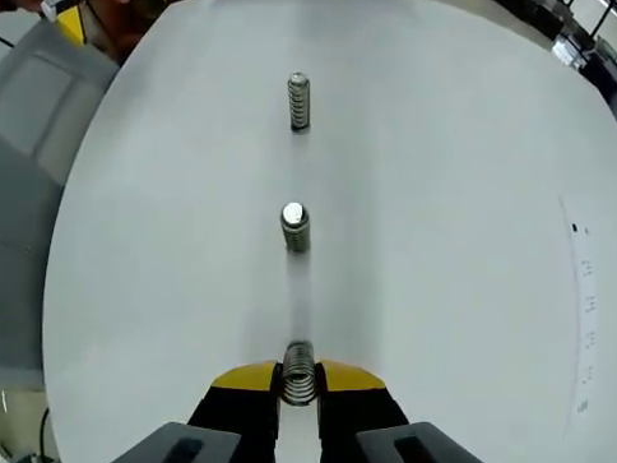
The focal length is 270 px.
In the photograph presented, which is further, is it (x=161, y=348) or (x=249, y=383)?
(x=161, y=348)

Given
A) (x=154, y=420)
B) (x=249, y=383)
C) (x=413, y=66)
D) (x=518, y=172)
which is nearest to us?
(x=249, y=383)

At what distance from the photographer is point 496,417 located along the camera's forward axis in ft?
0.477

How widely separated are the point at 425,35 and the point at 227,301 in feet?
1.399

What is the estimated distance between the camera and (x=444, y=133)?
0.228m

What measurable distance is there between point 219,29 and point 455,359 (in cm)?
46.1

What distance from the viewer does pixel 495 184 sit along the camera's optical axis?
0.212m

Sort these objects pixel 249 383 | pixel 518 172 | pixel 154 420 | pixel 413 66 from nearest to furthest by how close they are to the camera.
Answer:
pixel 249 383 → pixel 154 420 → pixel 518 172 → pixel 413 66

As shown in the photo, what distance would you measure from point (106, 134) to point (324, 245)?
0.886 feet

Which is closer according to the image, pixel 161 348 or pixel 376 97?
pixel 161 348

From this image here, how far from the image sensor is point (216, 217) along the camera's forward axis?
0.196 m

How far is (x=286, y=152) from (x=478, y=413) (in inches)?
10.64

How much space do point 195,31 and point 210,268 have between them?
354mm

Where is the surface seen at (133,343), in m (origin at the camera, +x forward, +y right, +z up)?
(0.163, -0.135, -0.085)

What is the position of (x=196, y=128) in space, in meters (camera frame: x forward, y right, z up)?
(0.225, -0.103, 0.098)

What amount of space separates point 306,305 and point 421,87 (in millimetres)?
254

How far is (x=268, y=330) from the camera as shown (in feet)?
0.562

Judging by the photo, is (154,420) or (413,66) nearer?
(154,420)

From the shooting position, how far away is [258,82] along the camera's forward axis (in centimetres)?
24.4

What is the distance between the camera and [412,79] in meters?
0.252

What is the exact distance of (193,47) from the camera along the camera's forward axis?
0.900 ft

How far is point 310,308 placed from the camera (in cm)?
17.7

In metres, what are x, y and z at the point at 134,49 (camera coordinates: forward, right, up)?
(0.290, -0.270, 0.299)
